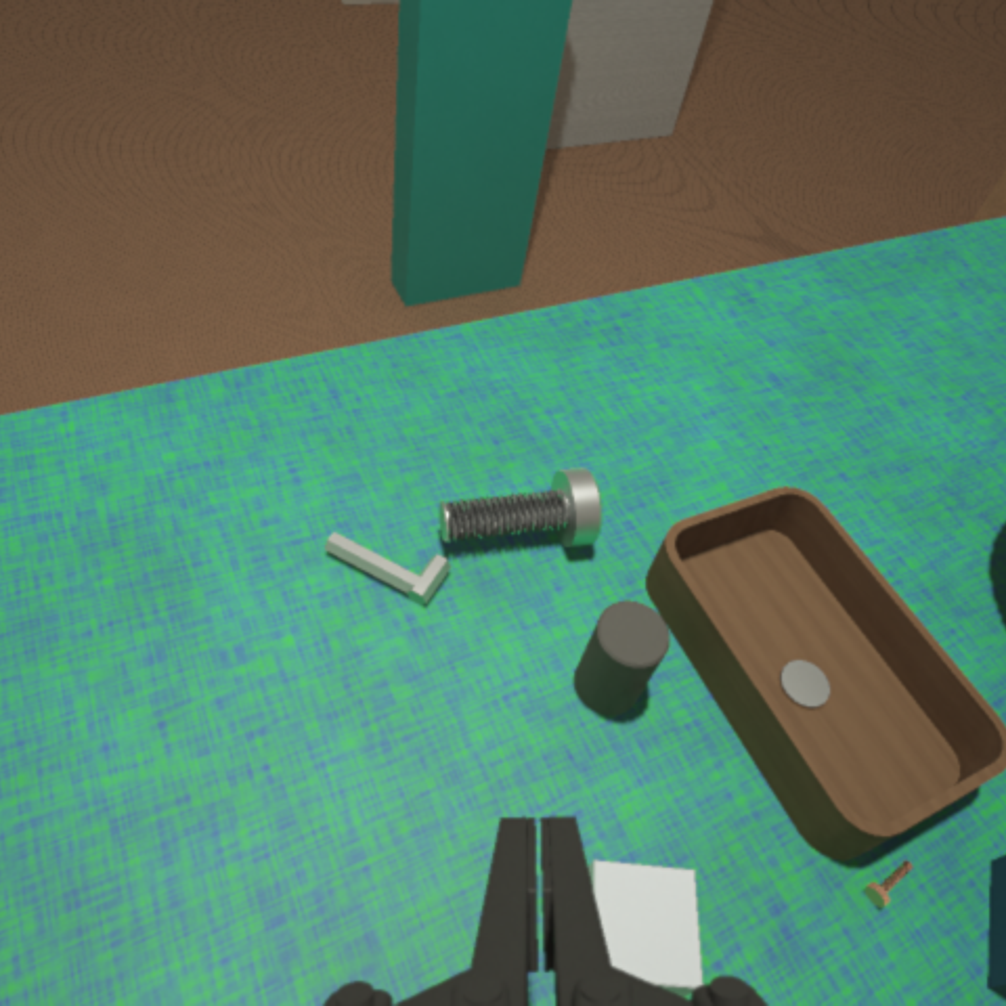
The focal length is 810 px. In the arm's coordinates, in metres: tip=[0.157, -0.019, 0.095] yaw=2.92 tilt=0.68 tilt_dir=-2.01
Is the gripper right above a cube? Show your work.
Cube: at (650, 923)
Spot straight below the gripper: (480, 943)
Error right in the picture ≈ 0.043 m
Error up in the picture ≈ 0.001 m
Picture right, in the arm's axes = (cos(yaw), sin(yaw)) = (cos(2.92), sin(2.92)) = (-0.976, 0.220)
Picture up, in the arm's axes = (-sin(yaw), cos(yaw)) = (-0.220, -0.976)
Move = error right × picture right + error up × picture up = 0.043 × (-0.976, 0.220) + 0.001 × (-0.220, -0.976) = (-0.042, 0.008) m
New position = tip + move = (0.157, -0.019) + (-0.042, 0.008) = (0.115, -0.011) m
Distance to move = √((-0.042)² + 0.008²) = 0.043 m
Lined up (within 0.02 m)? 0.043 ≥ 0.02, so no
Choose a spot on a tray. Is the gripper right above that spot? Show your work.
Tray: at (864, 652)
Spot straight below the gripper: (480, 943)
Error right in the picture ≈ 0.146 m
Error up in the picture ≈ 0.102 m
Picture right, in the arm's axes = (cos(yaw), sin(yaw)) = (cos(2.92), sin(2.92)) = (-0.976, 0.220)
Picture up, in the arm's axes = (-sin(yaw), cos(yaw)) = (-0.220, -0.976)
Move = error right × picture right + error up × picture up = 0.146 × (-0.976, 0.220) + 0.102 × (-0.220, -0.976) = (-0.165, -0.067) m
New position = tip + move = (0.157, -0.019) + (-0.165, -0.067) = (-0.008, -0.086) m
Distance to move = √((-0.165)² + (-0.067)²) = 0.178 m
Lined up (within 0.02 m)? 0.178 ≥ 0.02, so no
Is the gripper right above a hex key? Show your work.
Hex key: at (390, 571)
Spot straight below the gripper: (480, 943)
Error right in the picture ≈ -0.036 m
Error up in the picture ≈ 0.120 m
Picture right, in the arm's axes = (cos(yaw), sin(yaw)) = (cos(2.92), sin(2.92)) = (-0.976, 0.220)
Picture up, in the arm's axes = (-sin(yaw), cos(yaw)) = (-0.220, -0.976)
Move = error right × picture right + error up × picture up = -0.036 × (-0.976, 0.220) + 0.120 × (-0.220, -0.976) = (0.009, -0.125) m
New position = tip + move = (0.157, -0.019) + (0.009, -0.125) = (0.166, -0.144) m
Distance to move = √(0.009² + (-0.125)²) = 0.125 m
Lined up (within 0.02 m)? 0.125 ≥ 0.02, so no
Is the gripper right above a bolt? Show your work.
Bolt: at (881, 889)
Spot straight below the gripper: (480, 943)
Error right in the picture ≈ 0.126 m
Error up in the picture ≈ 0.016 m
Picture right, in the arm's axes = (cos(yaw), sin(yaw)) = (cos(2.92), sin(2.92)) = (-0.976, 0.220)
Picture up, in the arm's axes = (-sin(yaw), cos(yaw)) = (-0.220, -0.976)
Move = error right × picture right + error up × picture up = 0.126 × (-0.976, 0.220) + 0.016 × (-0.220, -0.976) = (-0.126, 0.012) m
New position = tip + move = (0.157, -0.019) + (-0.126, 0.012) = (0.031, -0.007) m
Distance to move = √((-0.126)² + 0.012²) = 0.127 m
Lined up (within 0.02 m)? 0.127 ≥ 0.02, so no
